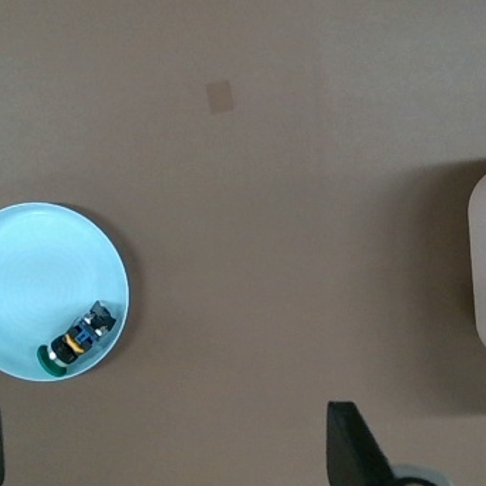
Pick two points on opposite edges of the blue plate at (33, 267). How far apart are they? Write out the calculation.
Real size ≈ 18.3 cm
Opposite edges: (39, 203), (39, 380)
Size in the image = 380 − 203 = 177 px
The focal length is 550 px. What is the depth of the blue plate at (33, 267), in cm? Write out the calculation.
Depth = focal length × real size / size in the image = 550 × 18.3 / 177 = 56.9 cm
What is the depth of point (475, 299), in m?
0.532
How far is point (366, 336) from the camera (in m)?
0.553
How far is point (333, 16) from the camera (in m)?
0.528
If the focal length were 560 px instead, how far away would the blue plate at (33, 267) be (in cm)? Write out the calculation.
Depth = focal length × real size / size in the image = 560 × 18.3 / 177 = 57.9 cm
